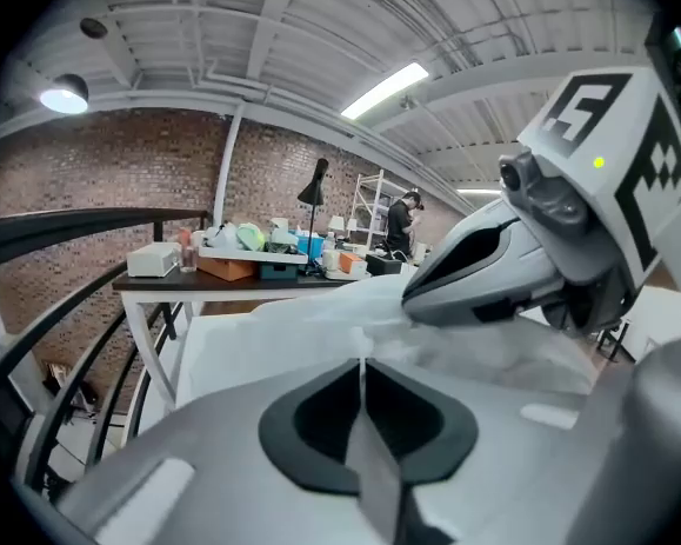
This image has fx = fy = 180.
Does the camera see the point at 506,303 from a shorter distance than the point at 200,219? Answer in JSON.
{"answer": true}
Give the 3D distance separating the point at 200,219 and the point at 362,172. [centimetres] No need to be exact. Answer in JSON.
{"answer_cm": 273}
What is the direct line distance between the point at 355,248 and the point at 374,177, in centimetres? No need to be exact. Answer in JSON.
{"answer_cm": 184}
